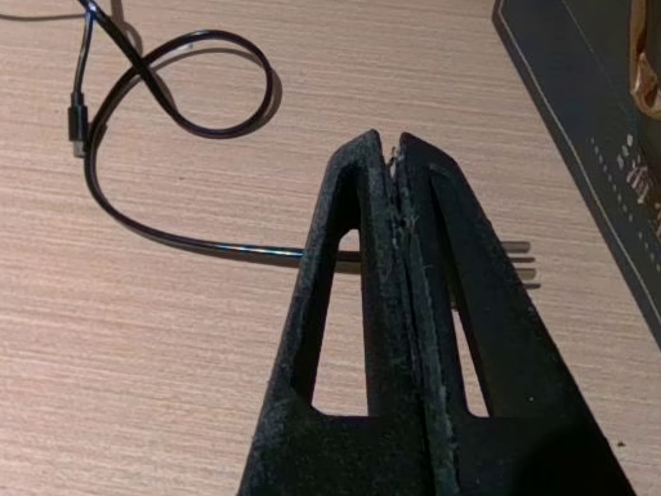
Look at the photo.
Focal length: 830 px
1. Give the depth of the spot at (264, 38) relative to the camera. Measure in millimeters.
Around 438 mm.
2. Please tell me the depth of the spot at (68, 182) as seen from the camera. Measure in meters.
That's 0.369 m.
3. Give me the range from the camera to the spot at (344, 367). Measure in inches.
Maybe 11.7 in.
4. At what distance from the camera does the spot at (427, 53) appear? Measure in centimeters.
43.6 cm from the camera.
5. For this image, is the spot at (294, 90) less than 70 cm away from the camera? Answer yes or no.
yes
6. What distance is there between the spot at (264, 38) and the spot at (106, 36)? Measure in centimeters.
Just about 8.4 cm.
